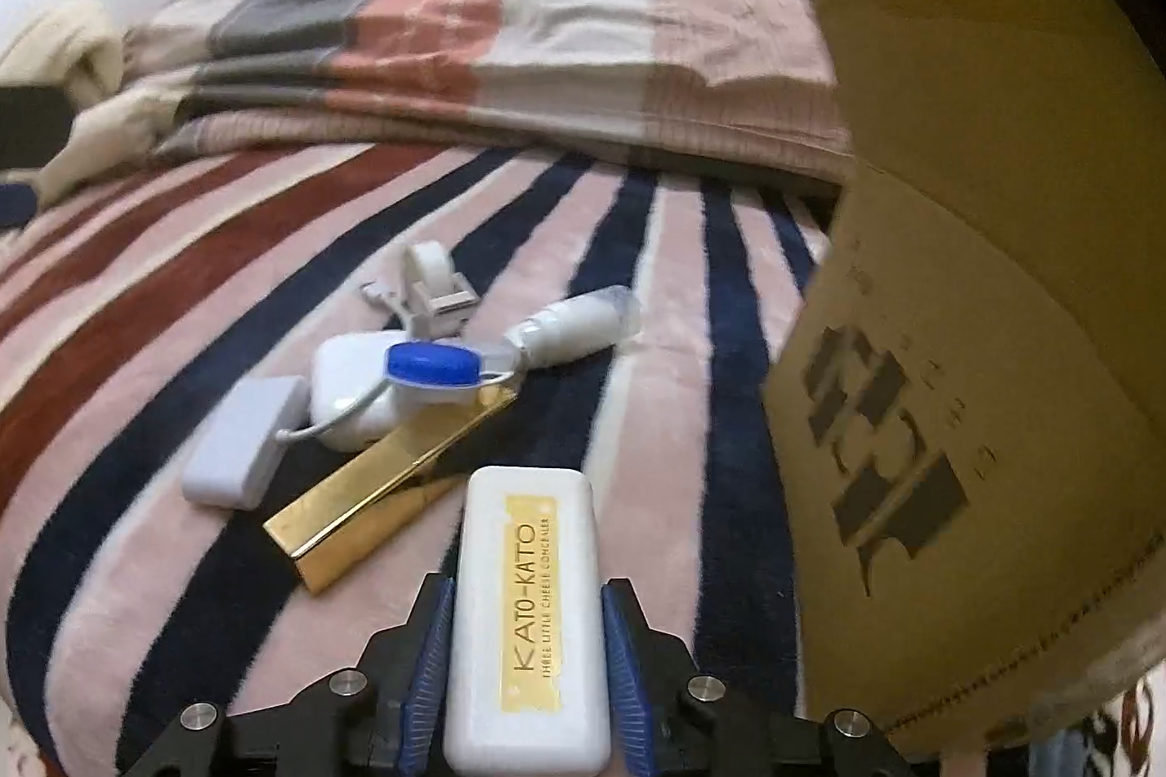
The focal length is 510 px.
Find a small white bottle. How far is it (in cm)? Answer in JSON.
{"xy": [527, 671], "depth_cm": 9.6}
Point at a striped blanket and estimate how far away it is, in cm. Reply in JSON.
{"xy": [136, 288], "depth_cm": 22.1}
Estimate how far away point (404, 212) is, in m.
0.292
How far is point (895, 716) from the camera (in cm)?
7.3
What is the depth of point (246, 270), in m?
0.234
